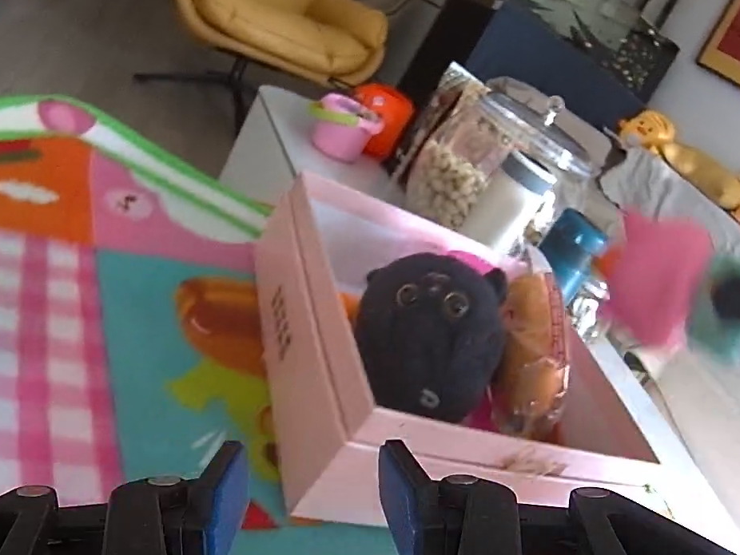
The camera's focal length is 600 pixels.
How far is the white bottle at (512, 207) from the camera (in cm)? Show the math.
True span ≈ 6.4 cm
Opposite edges: (486, 188), (531, 220)
Span in pixels = √((531 - 486)² + (220 - 188)²) = 55 px
Depth = focal length · true span / span in pixels = 600 · 6.4 / 55 = 69.8 cm
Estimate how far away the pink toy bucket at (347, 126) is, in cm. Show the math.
True span ≈ 11.6 cm
Opposite edges: (312, 106), (365, 145)
Span in pixels = √((365 - 312)² + (145 - 106)²) = 66 px
Depth = focal length · true span / span in pixels = 600 · 11.6 / 66 = 105.5 cm
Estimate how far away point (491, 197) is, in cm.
66.8
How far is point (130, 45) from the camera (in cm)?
238.1
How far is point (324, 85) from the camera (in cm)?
189.6
